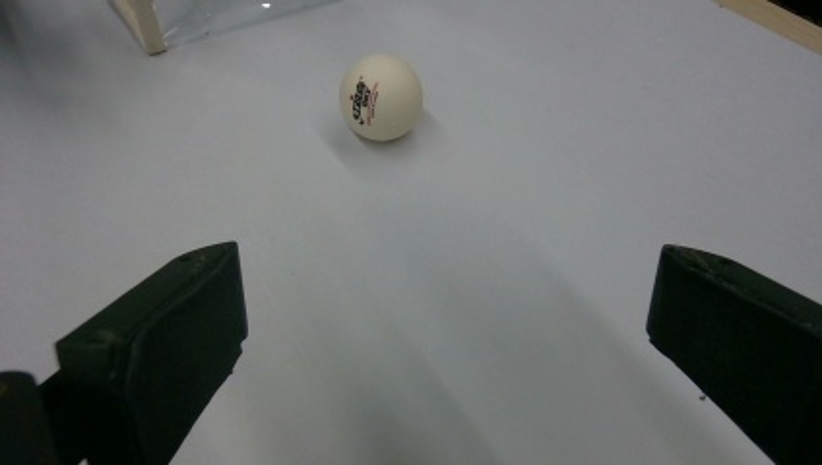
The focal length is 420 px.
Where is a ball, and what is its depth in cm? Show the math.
Location: (380, 95)
Edges: (380, 55), (380, 142)
Size in pixels = 142 - 55 = 87 px
Physical size ≈ 3.9 cm
Distance from the camera = focal length × physical size / size in pixels = 420 × 3.9 / 87 = 18.8 cm
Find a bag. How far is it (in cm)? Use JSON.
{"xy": [146, 24], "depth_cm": 22.4}
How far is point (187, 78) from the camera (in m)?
0.229
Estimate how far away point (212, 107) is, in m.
0.218
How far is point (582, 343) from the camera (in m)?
0.162
